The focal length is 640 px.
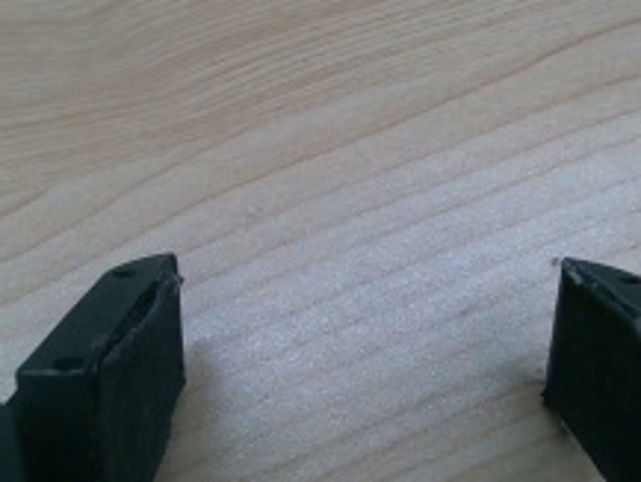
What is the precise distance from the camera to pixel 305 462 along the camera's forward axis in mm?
99

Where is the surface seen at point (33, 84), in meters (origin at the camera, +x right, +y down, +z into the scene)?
(-0.063, -0.035, 0.141)

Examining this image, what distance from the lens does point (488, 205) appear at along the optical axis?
0.415ft

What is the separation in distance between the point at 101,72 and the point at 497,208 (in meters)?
0.091

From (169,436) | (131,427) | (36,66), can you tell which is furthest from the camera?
(36,66)

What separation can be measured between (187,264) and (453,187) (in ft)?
0.177

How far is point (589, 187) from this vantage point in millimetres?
129

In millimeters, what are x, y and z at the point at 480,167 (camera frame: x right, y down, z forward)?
(32, -15, 132)

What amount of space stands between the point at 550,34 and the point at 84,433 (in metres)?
0.137

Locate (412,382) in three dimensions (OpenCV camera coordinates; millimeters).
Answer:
(15, 24, 107)

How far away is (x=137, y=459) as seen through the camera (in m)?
0.073

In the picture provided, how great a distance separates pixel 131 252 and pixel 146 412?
0.048m

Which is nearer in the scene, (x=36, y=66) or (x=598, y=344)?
(x=598, y=344)

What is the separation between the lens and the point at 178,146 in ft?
0.435

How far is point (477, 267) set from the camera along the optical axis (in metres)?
0.119

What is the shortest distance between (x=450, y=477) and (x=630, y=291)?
0.129 ft

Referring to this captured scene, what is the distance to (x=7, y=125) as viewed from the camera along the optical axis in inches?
5.31

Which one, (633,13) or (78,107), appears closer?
(78,107)

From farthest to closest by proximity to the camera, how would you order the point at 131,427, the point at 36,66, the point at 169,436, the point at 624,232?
the point at 36,66 > the point at 624,232 > the point at 169,436 > the point at 131,427

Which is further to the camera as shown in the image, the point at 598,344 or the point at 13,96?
the point at 13,96

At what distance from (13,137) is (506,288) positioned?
104mm

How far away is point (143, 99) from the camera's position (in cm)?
14.0

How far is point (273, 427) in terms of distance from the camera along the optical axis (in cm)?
10.2
